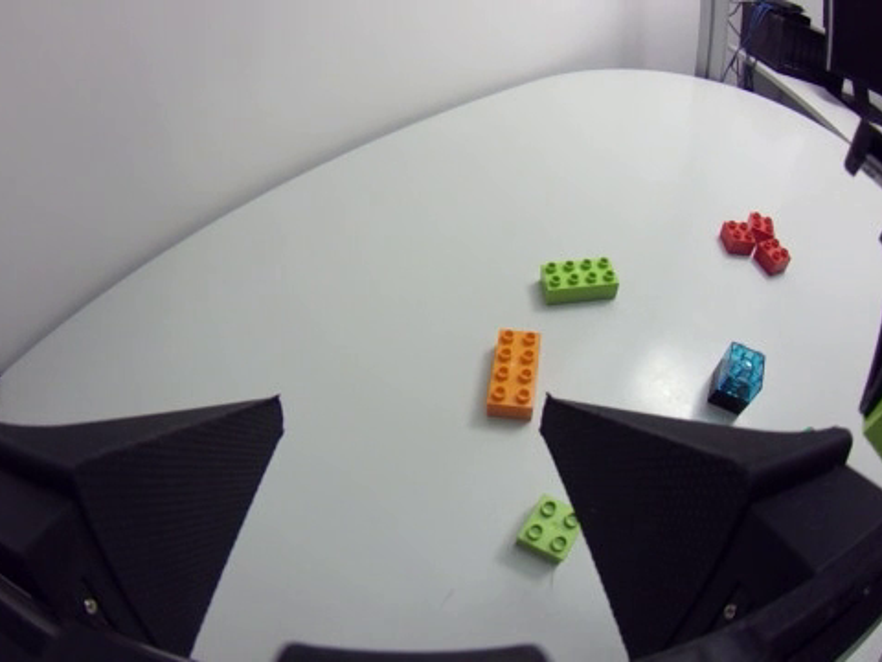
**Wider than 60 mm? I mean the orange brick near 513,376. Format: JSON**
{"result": false}

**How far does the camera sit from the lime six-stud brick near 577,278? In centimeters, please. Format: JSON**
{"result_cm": 32.1}

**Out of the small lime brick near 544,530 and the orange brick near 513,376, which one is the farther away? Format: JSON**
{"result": "orange brick"}

